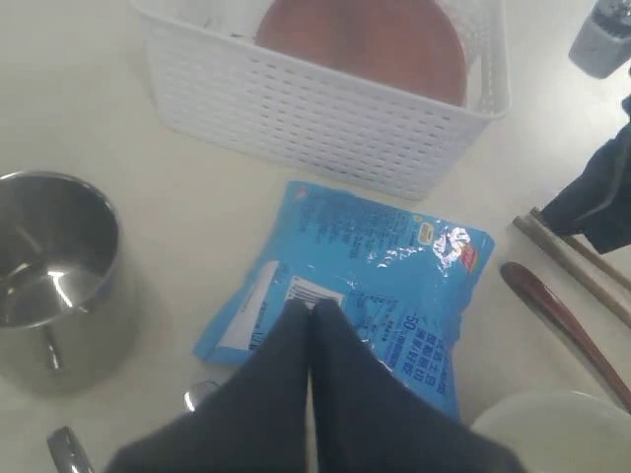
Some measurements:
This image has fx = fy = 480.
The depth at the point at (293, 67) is 249 mm.
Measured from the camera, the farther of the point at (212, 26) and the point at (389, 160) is the point at (212, 26).
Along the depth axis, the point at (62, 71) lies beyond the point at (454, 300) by 100 mm.
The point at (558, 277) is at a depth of 322 mm.
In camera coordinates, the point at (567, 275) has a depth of 325 mm.
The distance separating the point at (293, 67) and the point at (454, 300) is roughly 141 mm.
